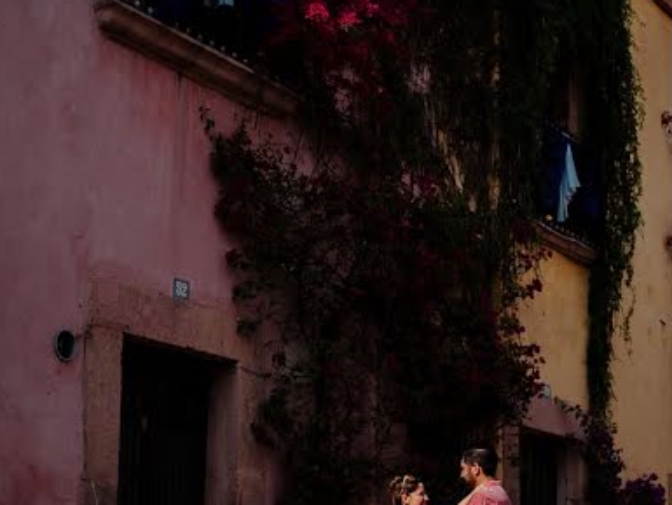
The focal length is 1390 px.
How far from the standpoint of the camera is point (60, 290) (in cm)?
832

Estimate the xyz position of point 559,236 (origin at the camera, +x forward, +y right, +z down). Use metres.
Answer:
(13.36, 2.16, -0.16)

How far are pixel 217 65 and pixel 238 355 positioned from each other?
76.7 inches

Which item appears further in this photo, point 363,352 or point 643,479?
point 643,479

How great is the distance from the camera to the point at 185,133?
9402 mm

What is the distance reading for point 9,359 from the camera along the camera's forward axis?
7947 millimetres

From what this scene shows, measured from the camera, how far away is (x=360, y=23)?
10.1 m

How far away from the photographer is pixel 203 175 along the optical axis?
9.50 metres

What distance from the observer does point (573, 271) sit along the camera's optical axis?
13.9 meters

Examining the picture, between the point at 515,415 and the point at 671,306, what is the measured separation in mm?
5315

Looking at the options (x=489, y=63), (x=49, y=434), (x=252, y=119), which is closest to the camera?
(x=49, y=434)

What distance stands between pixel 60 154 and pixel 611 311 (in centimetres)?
733

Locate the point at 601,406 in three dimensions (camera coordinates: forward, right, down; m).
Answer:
(13.79, 2.67, 1.54)

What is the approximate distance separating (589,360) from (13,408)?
24.3 ft

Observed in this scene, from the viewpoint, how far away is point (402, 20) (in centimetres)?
1025

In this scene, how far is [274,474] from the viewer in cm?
969

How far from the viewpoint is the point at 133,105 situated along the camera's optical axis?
29.6ft

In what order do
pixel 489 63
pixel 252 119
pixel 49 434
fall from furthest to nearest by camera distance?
1. pixel 489 63
2. pixel 252 119
3. pixel 49 434

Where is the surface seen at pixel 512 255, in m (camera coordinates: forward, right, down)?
(12.23, 1.56, 0.03)

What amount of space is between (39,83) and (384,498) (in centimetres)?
415

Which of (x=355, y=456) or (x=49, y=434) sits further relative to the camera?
(x=355, y=456)

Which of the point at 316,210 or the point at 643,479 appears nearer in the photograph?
the point at 316,210

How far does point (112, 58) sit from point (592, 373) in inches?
266
